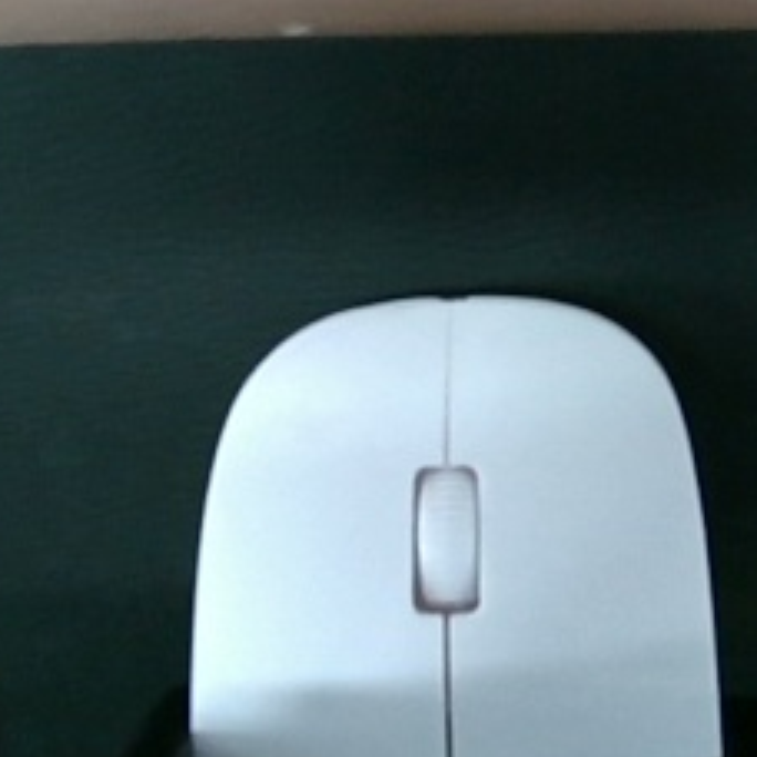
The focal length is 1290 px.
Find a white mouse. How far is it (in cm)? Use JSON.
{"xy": [456, 669], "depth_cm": 13.5}
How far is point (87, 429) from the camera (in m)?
0.168
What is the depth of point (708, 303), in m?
0.161
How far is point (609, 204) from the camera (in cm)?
15.7
